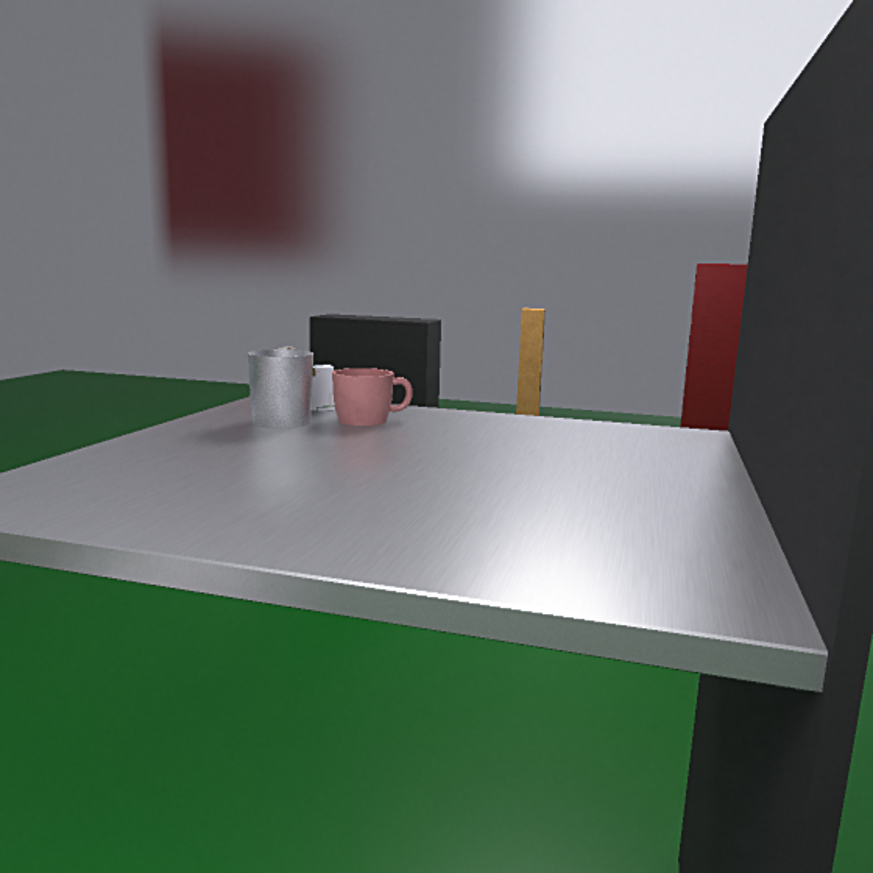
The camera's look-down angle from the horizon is 13°.
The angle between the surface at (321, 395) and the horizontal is 90°.
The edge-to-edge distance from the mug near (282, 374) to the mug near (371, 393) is 2.9 cm.
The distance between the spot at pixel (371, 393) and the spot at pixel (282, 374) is 12.9 cm.
